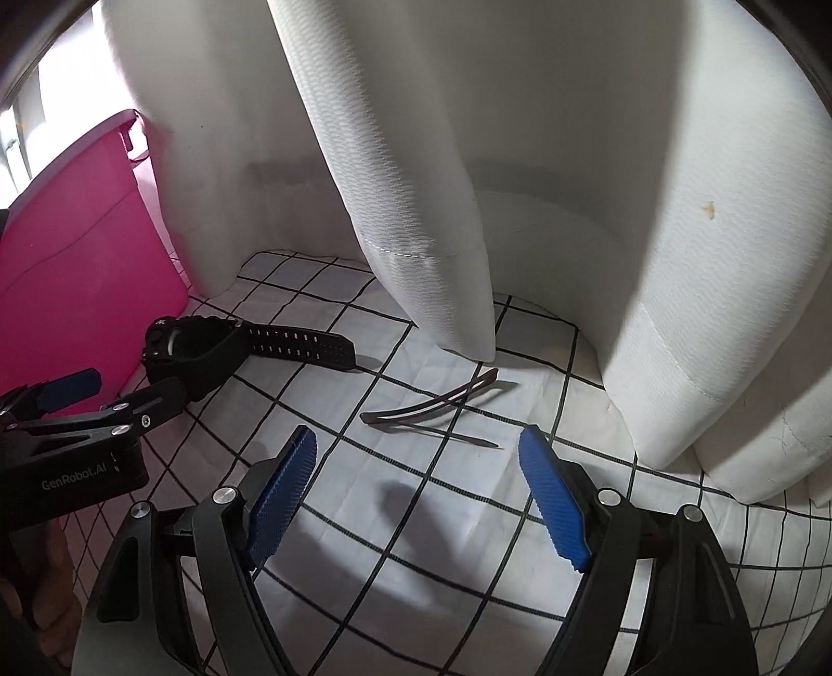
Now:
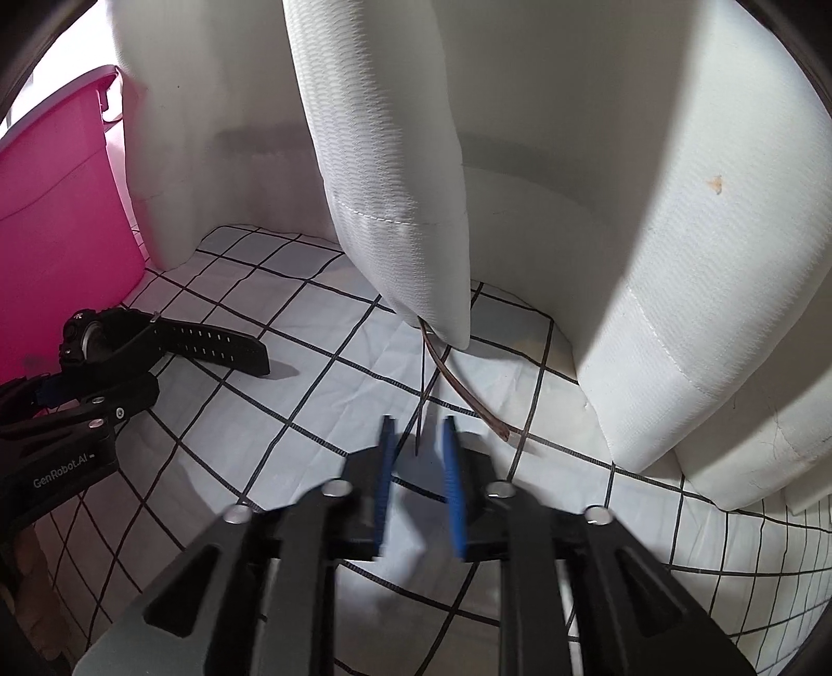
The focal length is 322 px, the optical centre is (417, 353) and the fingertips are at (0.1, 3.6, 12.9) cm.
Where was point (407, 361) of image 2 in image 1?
[445, 374]
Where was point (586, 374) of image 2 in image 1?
[610, 378]
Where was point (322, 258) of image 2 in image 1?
[360, 280]
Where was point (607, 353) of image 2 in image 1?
[625, 360]
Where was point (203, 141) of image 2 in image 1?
[232, 175]
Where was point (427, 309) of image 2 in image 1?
[454, 331]
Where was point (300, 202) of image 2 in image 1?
[333, 228]
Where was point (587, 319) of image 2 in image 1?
[608, 328]
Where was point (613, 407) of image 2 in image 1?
[634, 410]
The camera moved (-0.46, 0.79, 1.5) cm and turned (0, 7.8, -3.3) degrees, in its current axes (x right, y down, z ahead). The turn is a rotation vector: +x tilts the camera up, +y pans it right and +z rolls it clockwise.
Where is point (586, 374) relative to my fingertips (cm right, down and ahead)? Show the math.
Match in image 1: (610, 378)
Lens distortion: too large to triangulate
Estimated depth ~ 13.8 cm
Right of the camera ~ 8.0 cm
Down from the camera ~ 1.0 cm
From the fingertips = (right, down, depth) - fingertips = (8.0, 1.0, 13.8) - (0.1, 3.6, 12.9) = (7.9, -2.6, 0.9) cm
Between the fingers? no
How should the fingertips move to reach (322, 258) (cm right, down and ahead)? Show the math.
Match in image 1: (360, 280)
Lens distortion: too large to triangulate
Estimated depth ~ 19.7 cm
Right of the camera ~ -6.2 cm
Down from the camera ~ -6.3 cm
From the fingertips = (right, down, depth) - fingertips = (-6.2, -6.3, 19.7) - (0.1, 3.6, 12.9) = (-6.3, -9.9, 6.8) cm
Between the fingers? no
